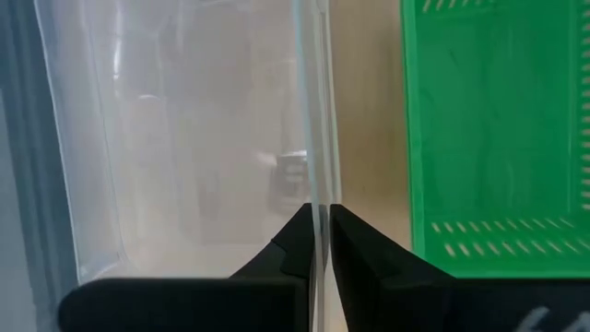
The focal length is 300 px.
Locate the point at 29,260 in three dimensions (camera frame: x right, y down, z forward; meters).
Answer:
(-0.228, 0.078, 0.252)

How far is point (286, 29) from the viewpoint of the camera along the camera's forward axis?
0.19 m

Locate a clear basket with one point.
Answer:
(184, 138)

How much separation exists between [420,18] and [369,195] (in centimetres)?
11.1

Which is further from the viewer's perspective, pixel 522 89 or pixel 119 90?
pixel 119 90

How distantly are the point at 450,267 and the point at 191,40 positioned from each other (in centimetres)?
21.1

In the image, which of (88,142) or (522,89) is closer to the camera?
(522,89)

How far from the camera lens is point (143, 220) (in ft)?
0.75

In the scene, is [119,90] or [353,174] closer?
[353,174]

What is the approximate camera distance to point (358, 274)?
0.241 feet

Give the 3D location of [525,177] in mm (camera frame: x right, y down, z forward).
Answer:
(136, 5, 176)

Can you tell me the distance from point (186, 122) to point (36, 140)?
13.1cm

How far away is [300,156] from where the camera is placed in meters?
0.20

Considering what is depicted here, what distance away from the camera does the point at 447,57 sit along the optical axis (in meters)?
0.18

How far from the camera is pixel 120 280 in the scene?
36mm

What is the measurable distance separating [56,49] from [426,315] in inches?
11.68

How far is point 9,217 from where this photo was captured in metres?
0.25

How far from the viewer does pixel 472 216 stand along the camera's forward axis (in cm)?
18.1
